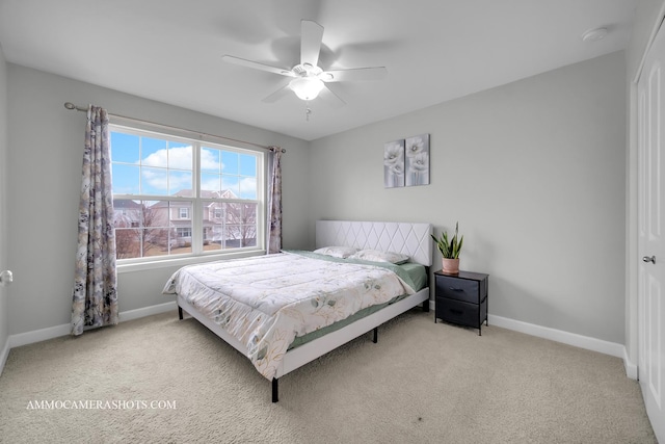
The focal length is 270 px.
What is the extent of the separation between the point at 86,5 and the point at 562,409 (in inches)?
157

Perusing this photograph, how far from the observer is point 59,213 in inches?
105

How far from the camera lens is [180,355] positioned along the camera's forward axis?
7.50 ft

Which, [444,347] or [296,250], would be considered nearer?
[444,347]

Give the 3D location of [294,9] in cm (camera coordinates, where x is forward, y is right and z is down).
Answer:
(179, -25, -142)

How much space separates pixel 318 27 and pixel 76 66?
2.42 metres

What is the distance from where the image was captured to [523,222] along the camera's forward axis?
2.72 metres

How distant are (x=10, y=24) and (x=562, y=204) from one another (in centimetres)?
470

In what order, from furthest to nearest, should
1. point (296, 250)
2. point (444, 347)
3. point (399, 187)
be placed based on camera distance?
point (296, 250)
point (399, 187)
point (444, 347)

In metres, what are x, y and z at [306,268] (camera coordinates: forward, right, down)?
(2.99, -0.30, 0.52)

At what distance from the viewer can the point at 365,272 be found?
277 cm

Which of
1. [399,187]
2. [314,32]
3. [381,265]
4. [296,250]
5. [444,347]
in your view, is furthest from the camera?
[296,250]

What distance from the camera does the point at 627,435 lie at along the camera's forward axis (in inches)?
56.9

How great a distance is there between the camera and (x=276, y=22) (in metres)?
1.90

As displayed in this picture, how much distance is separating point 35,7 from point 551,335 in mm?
4844

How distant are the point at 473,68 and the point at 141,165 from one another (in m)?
3.82

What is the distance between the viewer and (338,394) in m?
1.79

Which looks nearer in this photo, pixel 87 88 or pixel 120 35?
pixel 120 35

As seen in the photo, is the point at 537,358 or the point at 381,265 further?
the point at 381,265

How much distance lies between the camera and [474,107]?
3016 millimetres

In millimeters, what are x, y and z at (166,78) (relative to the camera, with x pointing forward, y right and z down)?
(2686, -1667, -1442)

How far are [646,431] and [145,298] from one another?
4.31 metres

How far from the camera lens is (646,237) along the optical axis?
5.22ft
